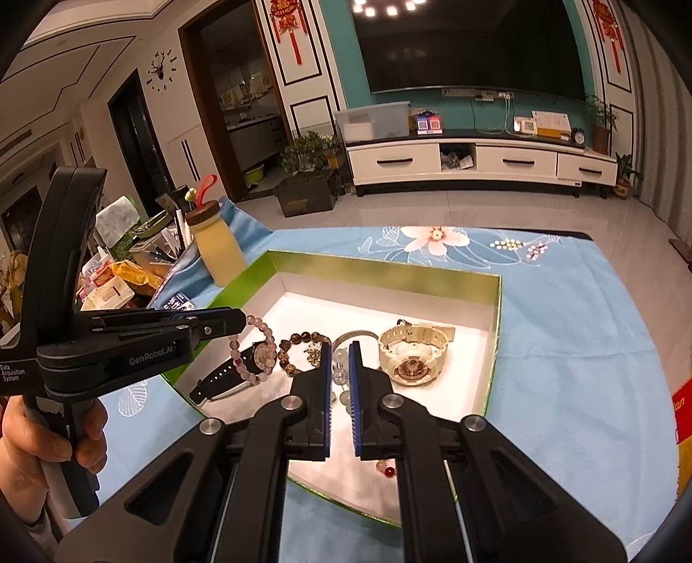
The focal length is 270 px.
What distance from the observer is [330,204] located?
1.738 metres

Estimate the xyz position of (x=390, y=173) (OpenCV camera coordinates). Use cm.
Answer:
(32.1, -71.7, 163.5)

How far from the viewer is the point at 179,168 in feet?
7.866

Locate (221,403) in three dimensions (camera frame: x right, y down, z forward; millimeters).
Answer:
(-129, 131, 244)

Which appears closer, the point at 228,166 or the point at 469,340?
the point at 469,340

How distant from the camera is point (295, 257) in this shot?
1.038 feet

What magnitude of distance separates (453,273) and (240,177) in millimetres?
2883

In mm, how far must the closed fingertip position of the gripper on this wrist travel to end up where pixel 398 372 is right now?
105

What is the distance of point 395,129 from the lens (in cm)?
147.1

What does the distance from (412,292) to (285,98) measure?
2121 mm

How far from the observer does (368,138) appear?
154.8 cm

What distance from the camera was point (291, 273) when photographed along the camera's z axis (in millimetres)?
340

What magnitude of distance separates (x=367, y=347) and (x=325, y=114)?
2.000 metres

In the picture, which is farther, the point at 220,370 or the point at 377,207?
the point at 377,207

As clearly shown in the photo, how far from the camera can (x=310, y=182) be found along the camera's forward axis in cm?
167.5

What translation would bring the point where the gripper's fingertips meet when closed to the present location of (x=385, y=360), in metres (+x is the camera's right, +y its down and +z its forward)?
(0.036, 0.030, 0.090)

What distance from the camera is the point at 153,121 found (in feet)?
6.645

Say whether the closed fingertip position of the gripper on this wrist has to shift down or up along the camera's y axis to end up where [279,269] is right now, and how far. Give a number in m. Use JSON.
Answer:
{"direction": "up", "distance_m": 0.053}

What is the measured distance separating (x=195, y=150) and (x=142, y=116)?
1331mm

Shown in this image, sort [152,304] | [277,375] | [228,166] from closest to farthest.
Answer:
[277,375] → [152,304] → [228,166]

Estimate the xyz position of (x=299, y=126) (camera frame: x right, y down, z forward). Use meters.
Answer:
(-0.335, -1.239, 1.847)

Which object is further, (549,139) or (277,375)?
(549,139)

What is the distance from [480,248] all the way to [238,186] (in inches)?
108.77

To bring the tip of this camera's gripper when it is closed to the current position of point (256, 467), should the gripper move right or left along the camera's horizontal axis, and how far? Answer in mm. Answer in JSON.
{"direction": "left", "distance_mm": 21}

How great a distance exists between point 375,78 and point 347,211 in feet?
3.323

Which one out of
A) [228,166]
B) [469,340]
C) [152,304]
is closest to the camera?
[469,340]

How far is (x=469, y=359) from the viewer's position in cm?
22.6
